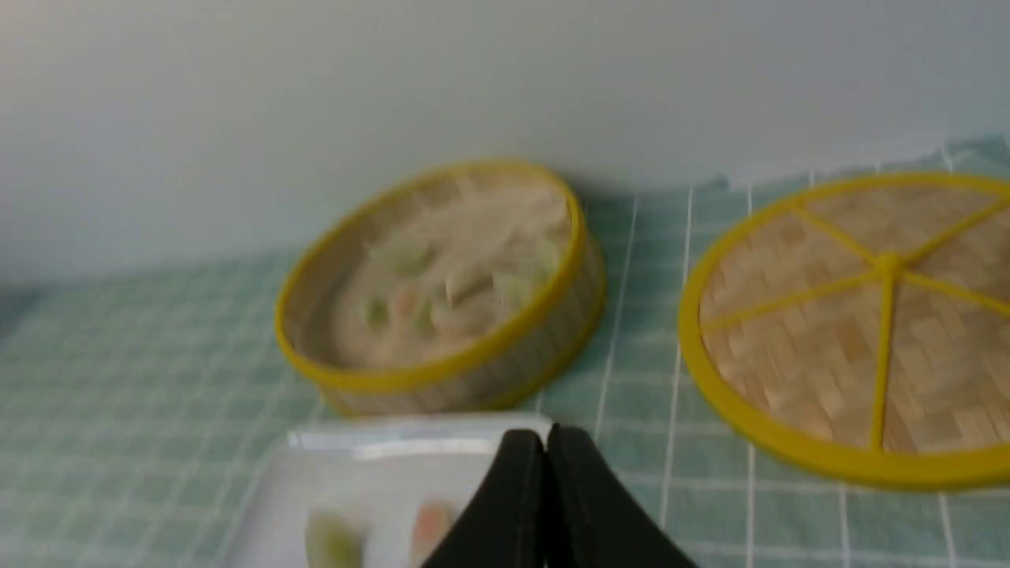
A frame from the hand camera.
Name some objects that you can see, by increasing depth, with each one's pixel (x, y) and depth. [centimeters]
round woven lid: [859, 330]; 41.5 cm
round woven basket: [520, 355]; 48.0 cm
white tray: [376, 474]; 50.0 cm
green dumpling: [548, 253]; 53.2 cm
beige dumpling: [440, 348]; 53.9 cm
beige dumpling: [473, 319]; 54.3 cm
green dumpling: [421, 317]; 55.2 cm
beige dumpling: [547, 213]; 57.8 cm
green dumpling: [375, 314]; 59.6 cm

